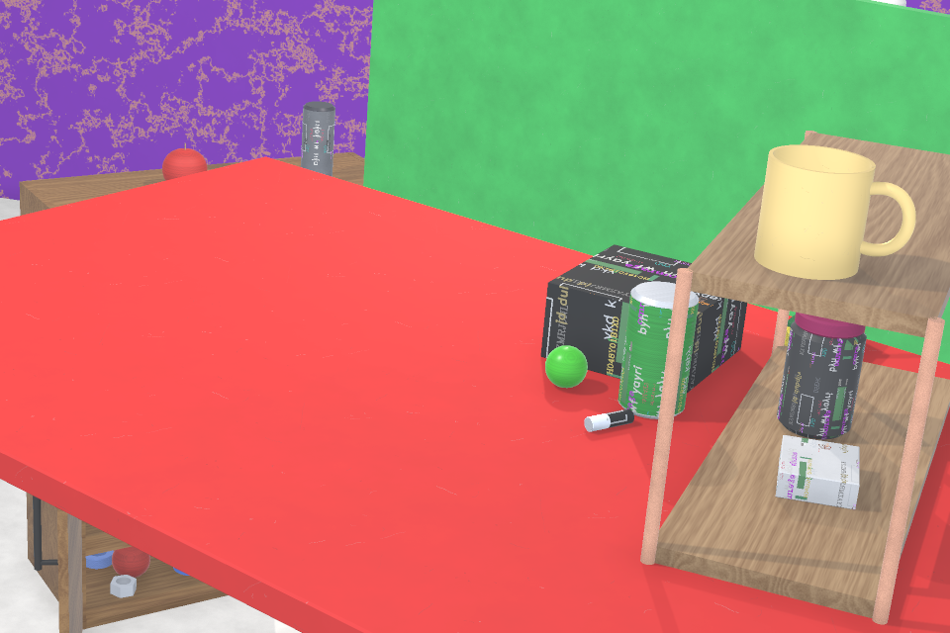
d(the battery seen at (609, 419), the jar seen at (820, 376)): 0.7 feet
the jar seen at (820, 376) depth: 5.0 feet
farther one between the can seen at (652, 348) and the mug seen at (822, 213): the can
point (739, 386) to the can seen at (652, 348) straight line: 0.5 feet
the battery seen at (609, 419) or point (799, 273) farther away: the battery seen at (609, 419)
point (717, 86) depth (from camera): 7.1 feet
true distance point (642, 553) to the mug seen at (822, 213): 1.0 feet
